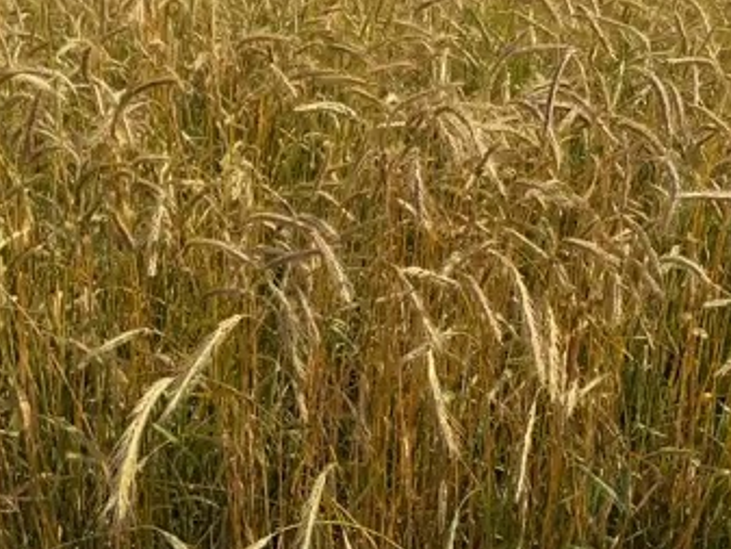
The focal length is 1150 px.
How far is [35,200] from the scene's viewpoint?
178 cm

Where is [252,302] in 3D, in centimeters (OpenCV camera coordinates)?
(-13, 3, 136)

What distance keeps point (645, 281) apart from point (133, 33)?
129 cm

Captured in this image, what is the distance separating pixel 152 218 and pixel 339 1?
1.44m

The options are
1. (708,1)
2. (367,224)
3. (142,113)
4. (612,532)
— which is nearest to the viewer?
(367,224)

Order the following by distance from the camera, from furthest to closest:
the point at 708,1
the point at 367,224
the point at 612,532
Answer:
the point at 708,1, the point at 612,532, the point at 367,224

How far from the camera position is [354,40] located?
7.52 ft

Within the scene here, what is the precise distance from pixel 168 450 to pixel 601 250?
2.28 ft

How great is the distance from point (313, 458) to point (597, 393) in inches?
13.7

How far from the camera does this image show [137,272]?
155 cm

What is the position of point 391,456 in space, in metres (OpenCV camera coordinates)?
(0.03, 0.23, 1.43)

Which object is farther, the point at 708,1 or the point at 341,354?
the point at 708,1

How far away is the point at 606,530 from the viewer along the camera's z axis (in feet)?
4.69

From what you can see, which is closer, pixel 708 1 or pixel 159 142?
pixel 159 142

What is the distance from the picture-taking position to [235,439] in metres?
1.35

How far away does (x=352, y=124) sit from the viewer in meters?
2.04

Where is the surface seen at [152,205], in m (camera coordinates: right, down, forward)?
(-0.28, -0.09, 1.55)

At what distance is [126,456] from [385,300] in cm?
41

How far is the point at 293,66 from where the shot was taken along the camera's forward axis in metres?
2.03

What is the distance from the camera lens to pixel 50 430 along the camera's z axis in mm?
1502

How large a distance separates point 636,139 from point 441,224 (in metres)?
0.32

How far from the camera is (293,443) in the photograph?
1.45 m

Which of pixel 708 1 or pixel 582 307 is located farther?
pixel 708 1
